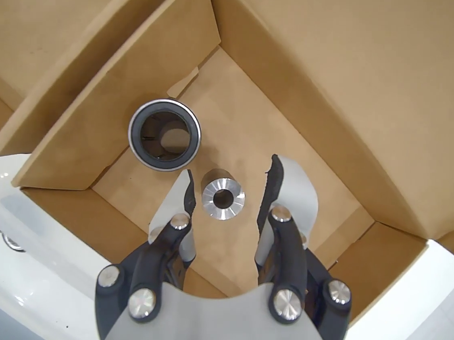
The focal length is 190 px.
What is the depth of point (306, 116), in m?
0.18
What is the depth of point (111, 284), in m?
0.07
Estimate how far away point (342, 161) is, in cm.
19.3
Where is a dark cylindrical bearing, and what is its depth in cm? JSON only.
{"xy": [164, 131], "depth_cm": 19.8}
